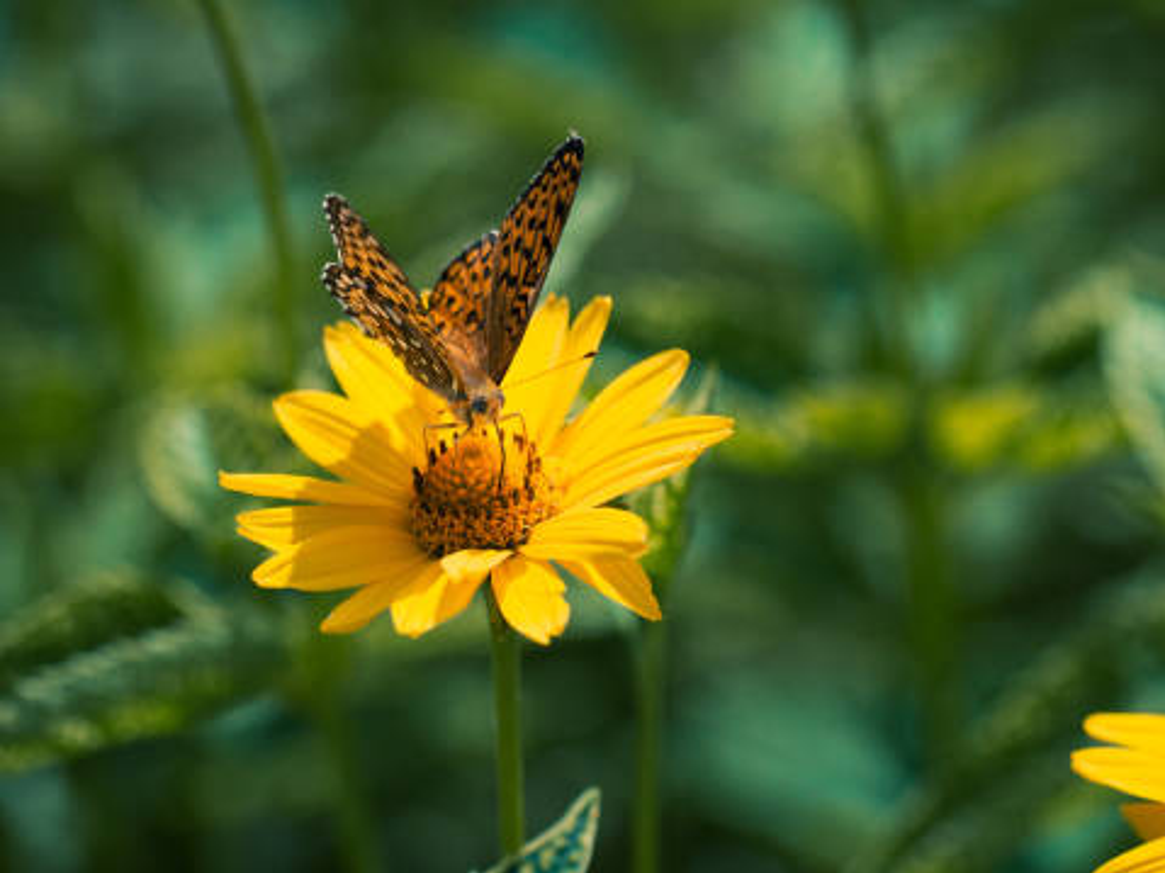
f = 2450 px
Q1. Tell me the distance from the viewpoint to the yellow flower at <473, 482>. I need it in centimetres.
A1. Maybe 30.0 cm.

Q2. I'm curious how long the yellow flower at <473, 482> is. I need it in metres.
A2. around 0.061 m

